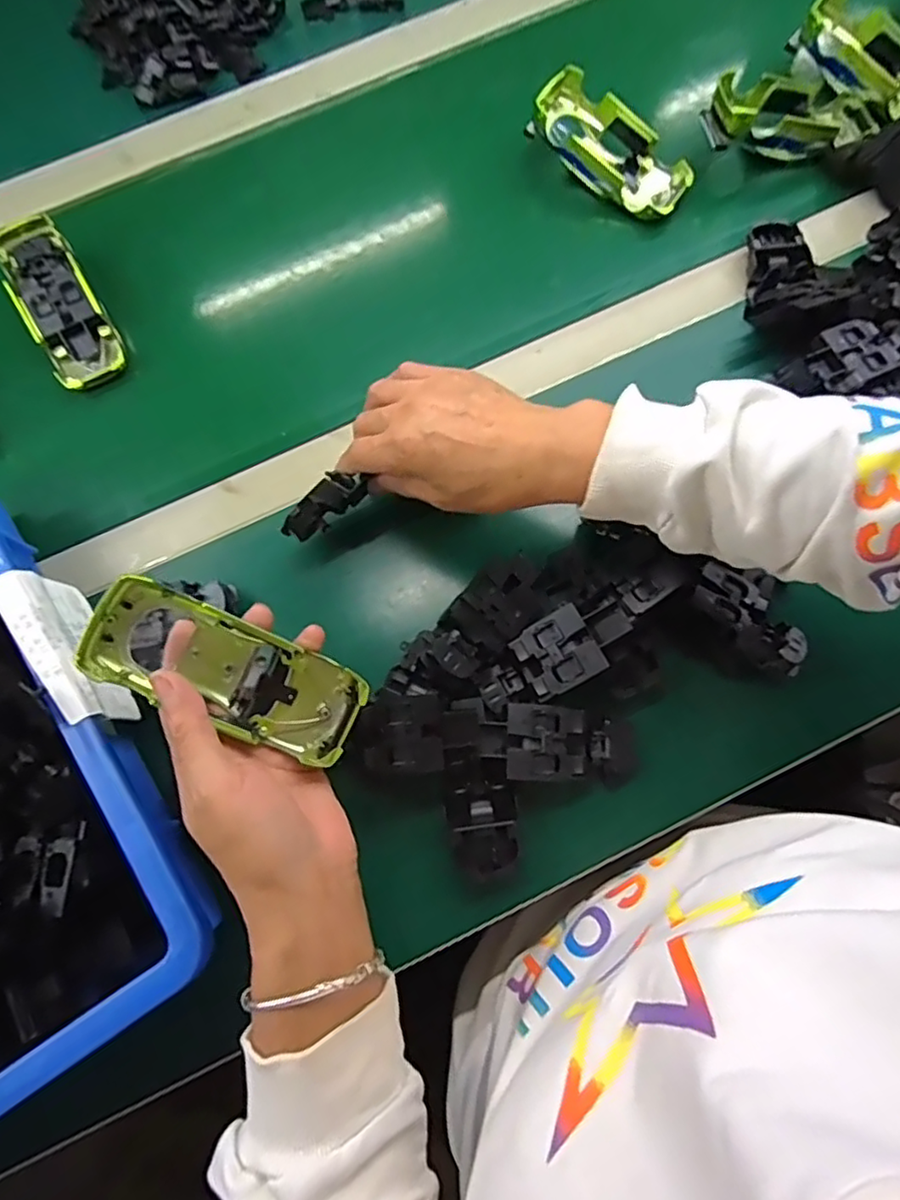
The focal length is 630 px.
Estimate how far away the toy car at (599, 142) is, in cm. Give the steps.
Edges: (541, 89), (676, 208)
True span ≈ 14.2 cm
Apparent span = √((676 − 541)² + (208 − 89)²) = 180 px
Depth = focal length × true span / apparent span = 630 × 14.2 / 180 = 49.7 cm
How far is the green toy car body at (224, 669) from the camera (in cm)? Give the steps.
Edges: (91, 614), (354, 724)
True span ≈ 14.5 cm
Apparent span = √((354 − 91)² + (724 − 614)²) = 285 px
Depth = focal length × true span / apparent span = 630 × 14.5 / 285 = 32.1 cm
